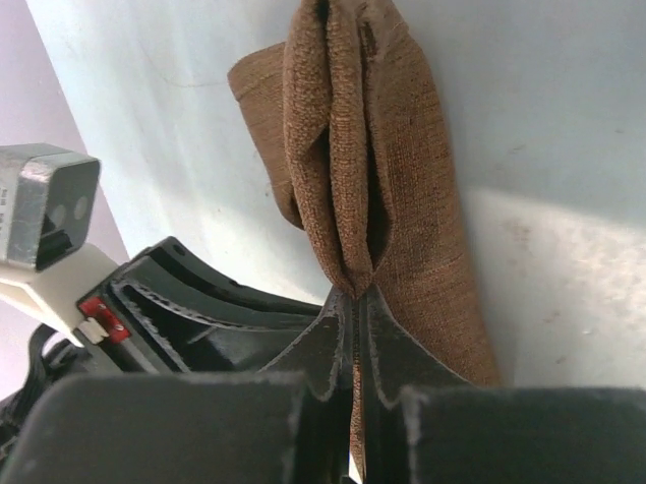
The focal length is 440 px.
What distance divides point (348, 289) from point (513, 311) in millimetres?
73

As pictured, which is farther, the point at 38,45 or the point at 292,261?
the point at 38,45

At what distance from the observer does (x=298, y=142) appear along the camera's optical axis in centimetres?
11.7

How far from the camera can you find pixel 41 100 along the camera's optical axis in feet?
1.77

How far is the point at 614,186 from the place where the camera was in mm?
117

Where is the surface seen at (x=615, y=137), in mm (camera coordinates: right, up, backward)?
(79, 28, -111)

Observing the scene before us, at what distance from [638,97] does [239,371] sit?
175 millimetres

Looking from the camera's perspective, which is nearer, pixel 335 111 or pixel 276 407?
pixel 276 407

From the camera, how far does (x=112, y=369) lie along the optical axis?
0.17 meters

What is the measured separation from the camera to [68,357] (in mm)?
181

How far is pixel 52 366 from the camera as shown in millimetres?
187

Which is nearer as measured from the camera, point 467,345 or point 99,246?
point 467,345

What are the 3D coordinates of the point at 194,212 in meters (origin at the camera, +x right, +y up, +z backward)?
(-0.099, 0.023, -0.352)

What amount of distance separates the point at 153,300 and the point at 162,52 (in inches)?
7.06

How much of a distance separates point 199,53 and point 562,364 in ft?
0.78

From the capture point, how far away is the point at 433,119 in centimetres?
14.3

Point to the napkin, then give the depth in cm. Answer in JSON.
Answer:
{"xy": [415, 201], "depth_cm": 14.7}

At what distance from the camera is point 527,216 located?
5.55 inches
